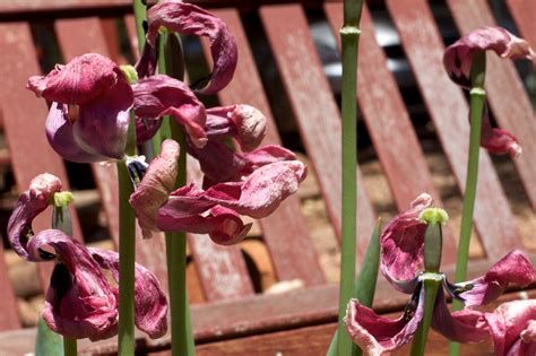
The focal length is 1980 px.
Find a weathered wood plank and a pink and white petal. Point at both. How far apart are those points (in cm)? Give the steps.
Weathered wood plank: pixel (288, 213), depth ~ 279.1 cm
Pink and white petal: pixel (155, 187), depth ~ 96.3 cm
Offset in the image plane ~ 9.5 cm
Depth offset = 279.1 - 96.3 = 182.8 cm
Distance = sqrt(offset in the image plane**2 + depth offset**2) = sqrt(9.5**2 + 182.8**2) = 183.0 cm
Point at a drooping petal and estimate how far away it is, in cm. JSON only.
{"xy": [76, 289], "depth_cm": 104.9}
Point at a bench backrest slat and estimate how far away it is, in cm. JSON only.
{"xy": [312, 109], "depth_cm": 302.4}
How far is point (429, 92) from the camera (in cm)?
314.0
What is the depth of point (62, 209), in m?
1.07
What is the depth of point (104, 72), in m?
0.98
